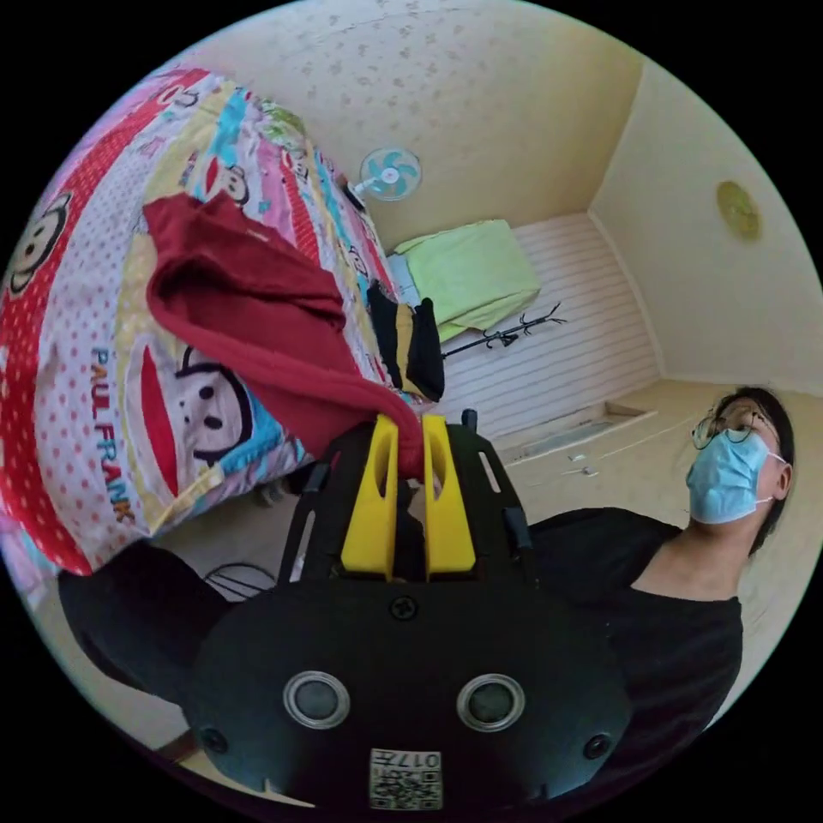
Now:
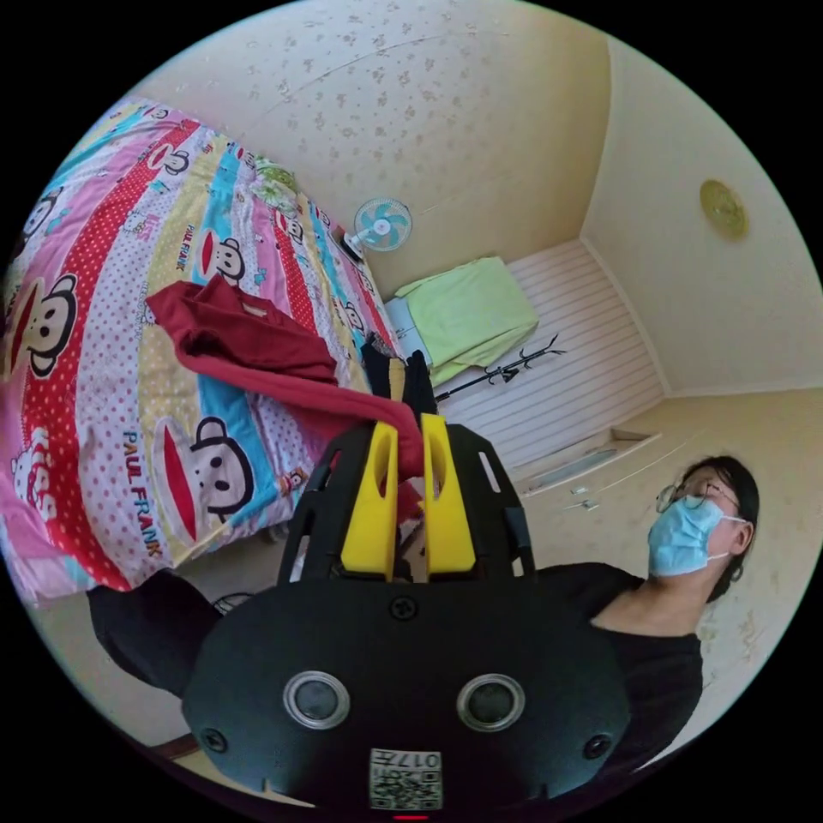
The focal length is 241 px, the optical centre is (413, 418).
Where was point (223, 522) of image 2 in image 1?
[211, 466]
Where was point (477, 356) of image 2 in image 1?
[476, 318]
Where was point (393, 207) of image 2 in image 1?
[404, 157]
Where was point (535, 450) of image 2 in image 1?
[529, 417]
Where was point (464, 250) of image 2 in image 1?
[470, 210]
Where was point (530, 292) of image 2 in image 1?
[534, 259]
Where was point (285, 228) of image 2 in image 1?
[290, 166]
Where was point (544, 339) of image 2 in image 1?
[546, 307]
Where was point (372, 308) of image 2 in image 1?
[375, 257]
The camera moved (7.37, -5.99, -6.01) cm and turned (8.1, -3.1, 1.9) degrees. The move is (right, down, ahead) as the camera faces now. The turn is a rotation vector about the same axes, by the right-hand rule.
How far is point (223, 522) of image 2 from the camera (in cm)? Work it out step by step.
Match in image 1: (211, 466)
Lens distortion: too large to triangulate
Depth ~ 28.1 cm
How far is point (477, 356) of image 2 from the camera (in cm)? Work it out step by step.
Match in image 1: (476, 318)
Lens distortion: small
Without the rotation = (476, 318) rotated by (-8.1, 3.1, -1.9) degrees = (484, 353)
Disparity in x = 484 - 477 = 7 px, too small to triangulate
Depth ~ 236.7 cm
